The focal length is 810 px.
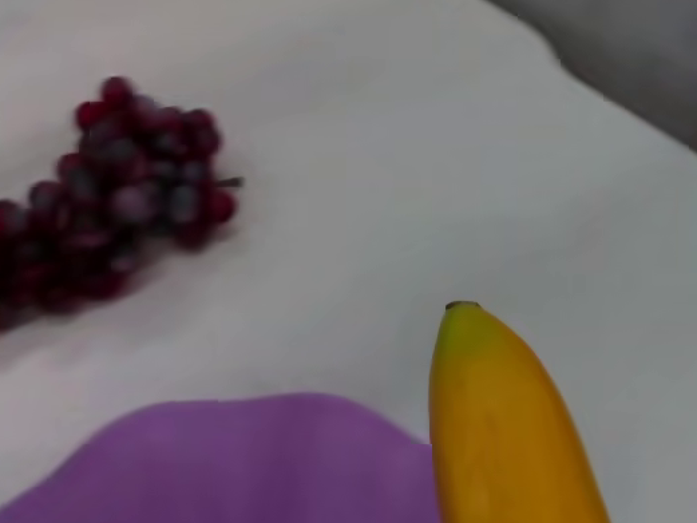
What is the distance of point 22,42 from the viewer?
20.08 inches

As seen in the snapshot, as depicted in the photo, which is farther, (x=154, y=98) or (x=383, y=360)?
(x=154, y=98)

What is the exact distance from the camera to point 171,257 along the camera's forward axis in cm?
40.7

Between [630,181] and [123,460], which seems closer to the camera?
[123,460]

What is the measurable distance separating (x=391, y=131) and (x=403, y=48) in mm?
88

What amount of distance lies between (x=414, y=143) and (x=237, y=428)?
24.3 cm

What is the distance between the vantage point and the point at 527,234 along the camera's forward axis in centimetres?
44.1

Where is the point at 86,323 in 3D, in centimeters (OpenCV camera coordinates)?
(-12.1, 2.8, 37.6)

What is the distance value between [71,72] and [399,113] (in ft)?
0.659

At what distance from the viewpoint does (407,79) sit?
20.65 inches

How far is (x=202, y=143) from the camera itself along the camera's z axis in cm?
42.3

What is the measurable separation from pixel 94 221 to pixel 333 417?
14.2cm

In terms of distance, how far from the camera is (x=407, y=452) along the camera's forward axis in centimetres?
29.5

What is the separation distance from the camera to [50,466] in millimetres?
328

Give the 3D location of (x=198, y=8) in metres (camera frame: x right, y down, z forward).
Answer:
(-0.102, -0.172, 0.554)

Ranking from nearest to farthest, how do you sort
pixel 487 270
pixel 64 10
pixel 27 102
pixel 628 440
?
pixel 628 440 → pixel 487 270 → pixel 27 102 → pixel 64 10

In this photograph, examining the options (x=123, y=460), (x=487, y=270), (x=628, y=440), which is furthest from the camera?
(x=487, y=270)

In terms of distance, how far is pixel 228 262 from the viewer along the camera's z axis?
407mm

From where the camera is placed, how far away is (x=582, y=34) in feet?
1.839

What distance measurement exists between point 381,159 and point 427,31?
0.142m

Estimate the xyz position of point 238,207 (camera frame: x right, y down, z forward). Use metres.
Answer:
(-0.059, -0.029, 0.434)

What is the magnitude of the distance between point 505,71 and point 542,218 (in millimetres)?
137

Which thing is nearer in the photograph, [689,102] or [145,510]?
[145,510]
